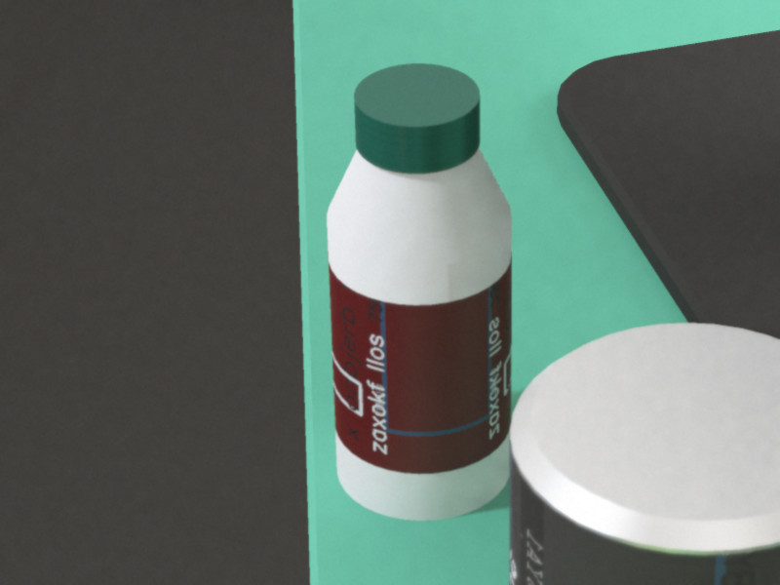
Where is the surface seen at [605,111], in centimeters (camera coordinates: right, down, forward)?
(6.6, -5.5, 85.2)

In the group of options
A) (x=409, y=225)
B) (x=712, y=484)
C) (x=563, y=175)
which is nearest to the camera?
(x=712, y=484)

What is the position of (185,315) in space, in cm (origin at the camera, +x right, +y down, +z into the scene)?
(-16.1, 1.8, 219.1)

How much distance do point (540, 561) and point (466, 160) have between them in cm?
13.8

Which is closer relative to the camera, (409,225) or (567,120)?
(409,225)

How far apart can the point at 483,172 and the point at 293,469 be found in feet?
4.490

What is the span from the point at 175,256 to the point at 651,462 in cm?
173.3

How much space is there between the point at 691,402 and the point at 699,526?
0.039m

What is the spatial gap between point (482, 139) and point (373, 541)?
19.7 cm

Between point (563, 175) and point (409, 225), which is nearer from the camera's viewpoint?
point (409, 225)

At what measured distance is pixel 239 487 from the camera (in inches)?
79.08

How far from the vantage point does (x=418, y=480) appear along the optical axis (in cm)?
69.8

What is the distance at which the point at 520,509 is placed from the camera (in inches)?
21.84

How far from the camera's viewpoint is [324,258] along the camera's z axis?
80.6 cm

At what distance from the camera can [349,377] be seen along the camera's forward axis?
0.691 meters

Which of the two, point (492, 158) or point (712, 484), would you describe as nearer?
point (712, 484)

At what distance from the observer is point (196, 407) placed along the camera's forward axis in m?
2.090

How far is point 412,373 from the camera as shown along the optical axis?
679 millimetres

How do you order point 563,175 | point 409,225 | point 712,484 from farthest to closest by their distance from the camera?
1. point 563,175
2. point 409,225
3. point 712,484

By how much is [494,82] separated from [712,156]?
90mm

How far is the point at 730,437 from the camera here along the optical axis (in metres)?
0.550

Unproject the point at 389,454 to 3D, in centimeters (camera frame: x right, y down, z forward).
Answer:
(0.0, 4.1, 69.5)

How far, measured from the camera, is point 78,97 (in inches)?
97.60
